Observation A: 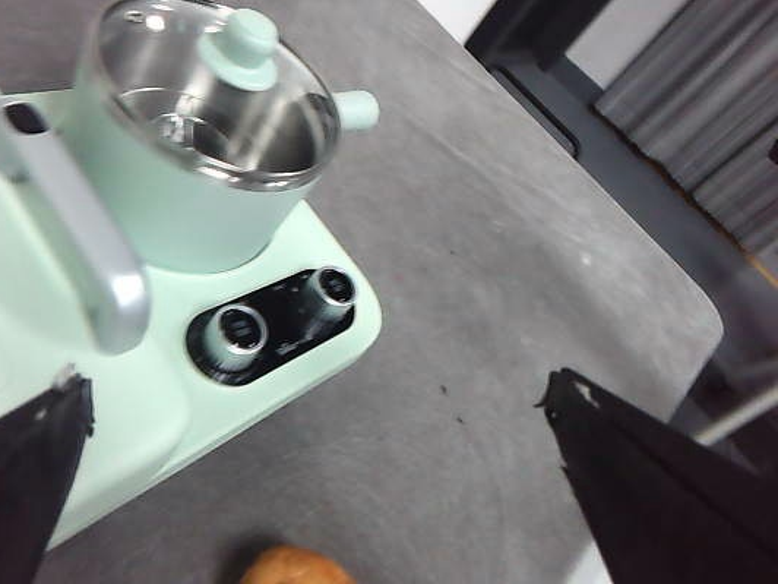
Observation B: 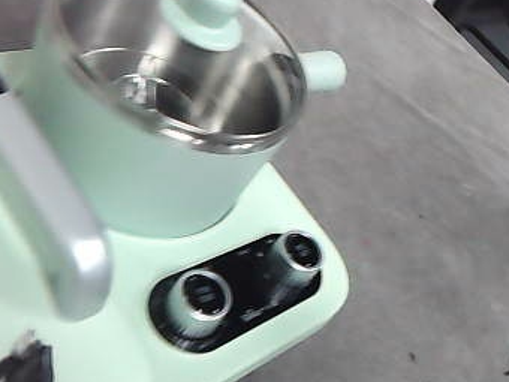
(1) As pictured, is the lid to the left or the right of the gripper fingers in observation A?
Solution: left
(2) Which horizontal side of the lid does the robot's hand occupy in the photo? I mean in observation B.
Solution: right
